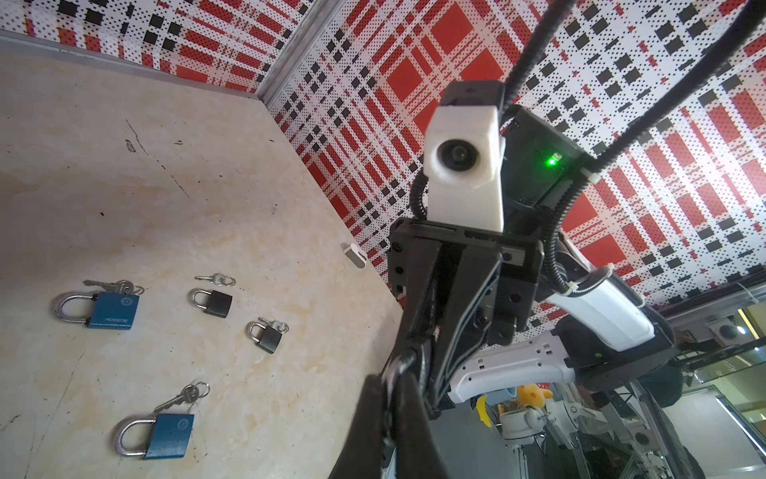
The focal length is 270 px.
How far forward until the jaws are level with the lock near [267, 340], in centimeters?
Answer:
25 centimeters from the fingertips.
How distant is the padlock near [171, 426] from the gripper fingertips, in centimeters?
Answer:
Around 33 centimeters, I'd say.
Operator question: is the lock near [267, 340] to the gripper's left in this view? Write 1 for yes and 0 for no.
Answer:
1
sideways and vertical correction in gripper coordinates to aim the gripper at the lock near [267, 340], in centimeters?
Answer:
It's 18 centimeters to the left and 23 centimeters down.
